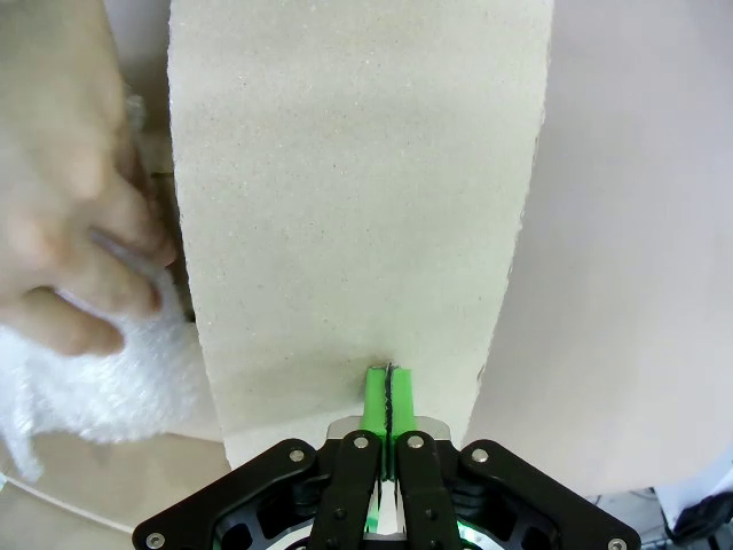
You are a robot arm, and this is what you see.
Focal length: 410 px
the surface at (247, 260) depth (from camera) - 119 mm
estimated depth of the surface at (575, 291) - 230 mm
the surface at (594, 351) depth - 251 mm
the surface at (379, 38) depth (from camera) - 91 mm
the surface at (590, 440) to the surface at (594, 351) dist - 100 mm
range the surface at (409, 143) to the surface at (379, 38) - 29 mm
